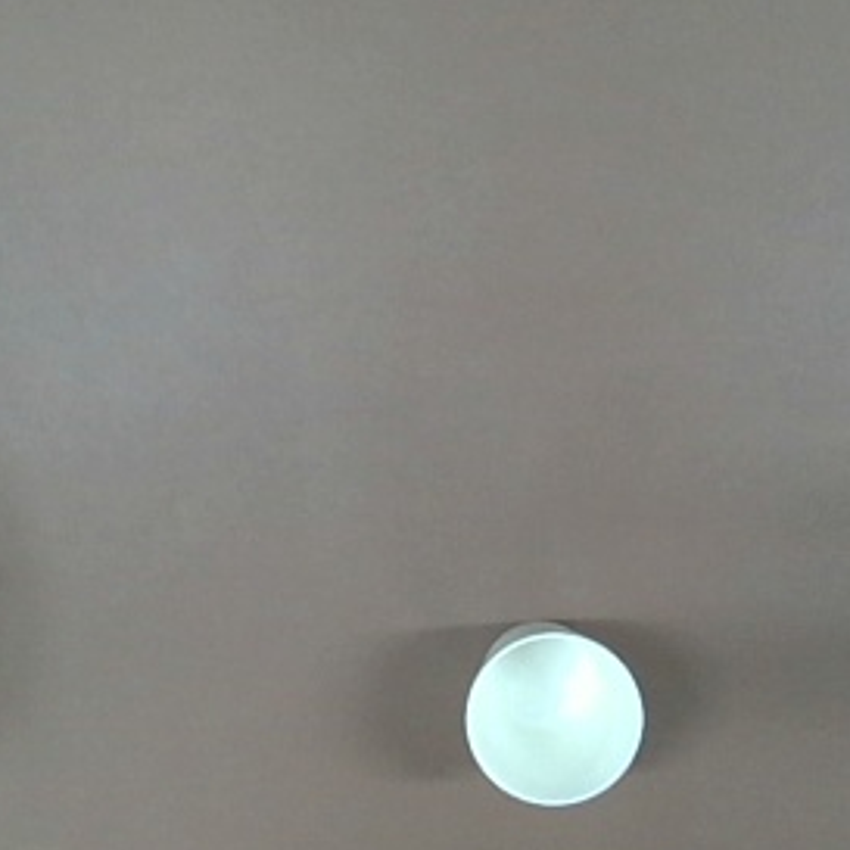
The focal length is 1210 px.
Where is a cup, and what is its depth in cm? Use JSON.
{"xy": [555, 714], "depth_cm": 56.1}
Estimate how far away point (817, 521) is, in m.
0.598
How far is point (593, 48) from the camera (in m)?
0.581
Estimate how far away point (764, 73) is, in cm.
58.0
